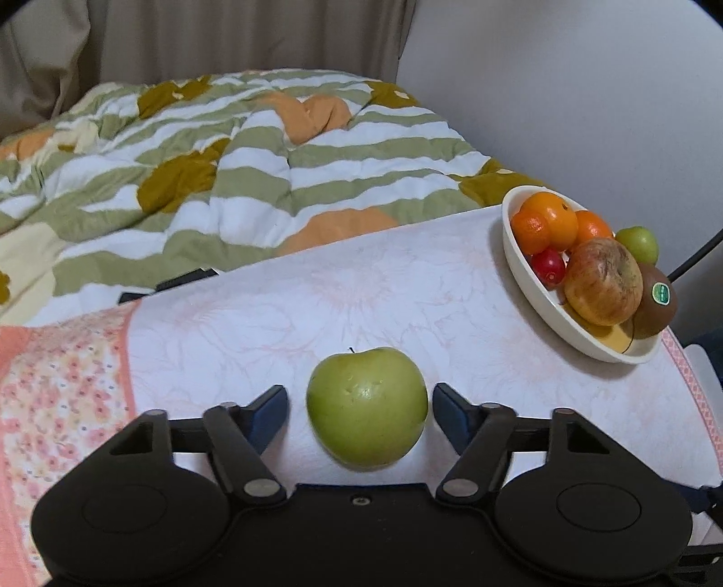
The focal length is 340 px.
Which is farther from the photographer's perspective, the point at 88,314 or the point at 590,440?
the point at 88,314

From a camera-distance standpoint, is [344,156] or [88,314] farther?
[344,156]

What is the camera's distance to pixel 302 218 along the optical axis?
50.2cm

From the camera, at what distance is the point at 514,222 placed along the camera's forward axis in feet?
0.773

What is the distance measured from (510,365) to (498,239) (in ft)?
0.408

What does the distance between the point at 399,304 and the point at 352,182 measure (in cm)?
43.9

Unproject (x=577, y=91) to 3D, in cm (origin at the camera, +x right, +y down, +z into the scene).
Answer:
(52.4, -54.4, 56.4)

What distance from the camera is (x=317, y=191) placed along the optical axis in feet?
1.834

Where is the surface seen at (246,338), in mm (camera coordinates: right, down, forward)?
(-64, 13, 180)

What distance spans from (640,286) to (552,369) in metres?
0.106

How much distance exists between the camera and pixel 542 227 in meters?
0.230

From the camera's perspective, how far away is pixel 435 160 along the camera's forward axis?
0.677 meters

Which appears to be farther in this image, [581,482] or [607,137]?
[607,137]

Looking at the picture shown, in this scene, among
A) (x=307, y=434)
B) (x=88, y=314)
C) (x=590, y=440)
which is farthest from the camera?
(x=88, y=314)

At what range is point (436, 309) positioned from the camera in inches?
8.61

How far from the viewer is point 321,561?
0.043 m

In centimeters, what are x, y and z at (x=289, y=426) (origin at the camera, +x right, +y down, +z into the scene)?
(-3.6, 5.6, 15.9)

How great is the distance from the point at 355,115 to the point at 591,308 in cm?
72.9

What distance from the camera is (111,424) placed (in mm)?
134

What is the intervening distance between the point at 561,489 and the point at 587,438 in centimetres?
3.3

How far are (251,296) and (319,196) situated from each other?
40.0 centimetres

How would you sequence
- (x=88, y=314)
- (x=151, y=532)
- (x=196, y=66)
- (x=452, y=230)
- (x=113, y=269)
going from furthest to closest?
(x=196, y=66) > (x=113, y=269) > (x=452, y=230) > (x=88, y=314) > (x=151, y=532)

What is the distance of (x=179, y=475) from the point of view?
0.197 feet
